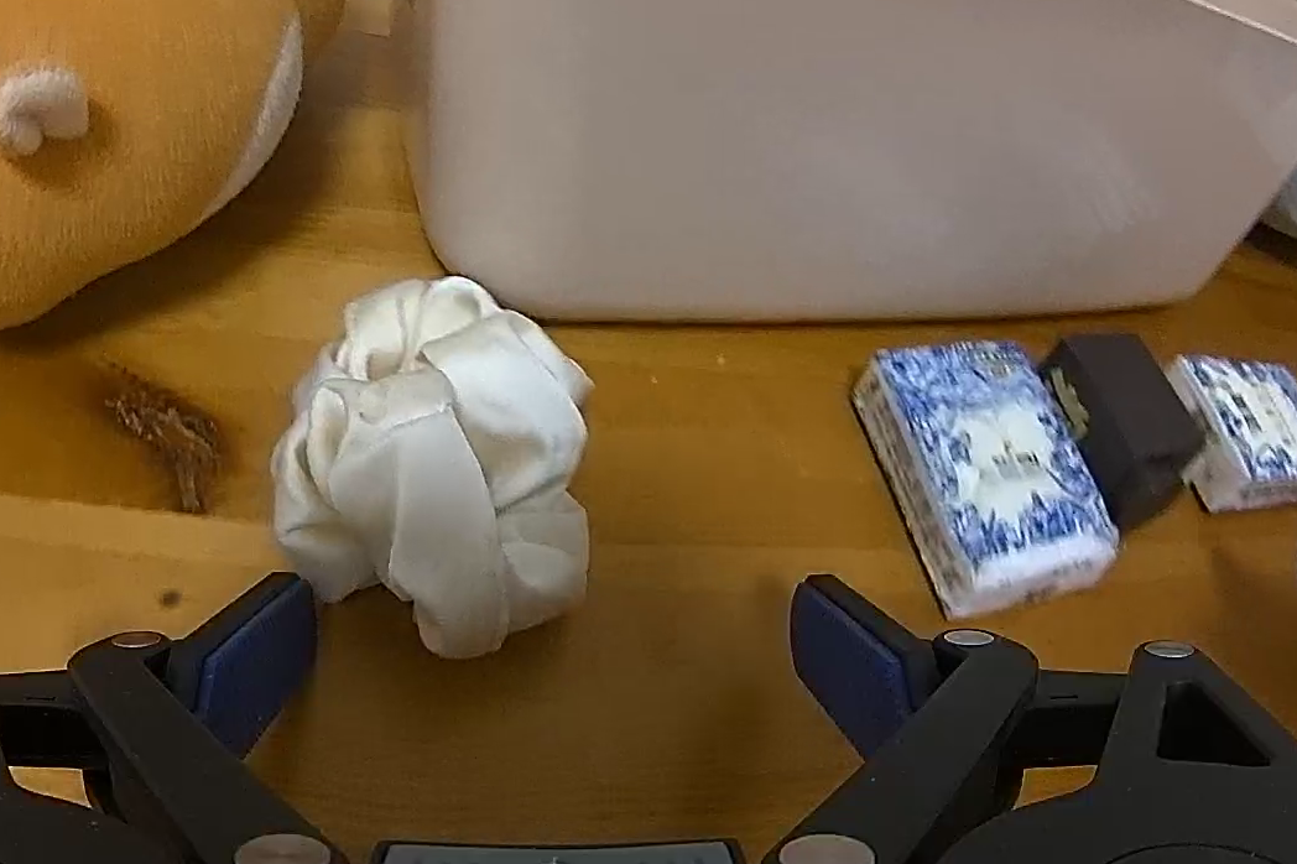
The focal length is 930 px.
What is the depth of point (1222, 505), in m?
0.212
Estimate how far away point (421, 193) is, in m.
0.214
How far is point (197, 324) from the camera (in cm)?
20.4
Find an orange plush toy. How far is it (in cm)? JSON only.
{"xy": [108, 1], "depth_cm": 14.3}
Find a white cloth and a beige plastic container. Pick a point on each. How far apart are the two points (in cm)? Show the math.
White cloth: at (423, 466), depth ≈ 13.0 cm
Beige plastic container: at (719, 74), depth ≈ 15.9 cm
Difference in the image plane ≈ 8.2 cm
Depth difference = 15.9 − 13.0 = 2.9 cm
Straight-line distance = √(difference in the image plane² + depth difference²) = √(8.2² + 2.9²) = 8.7 cm
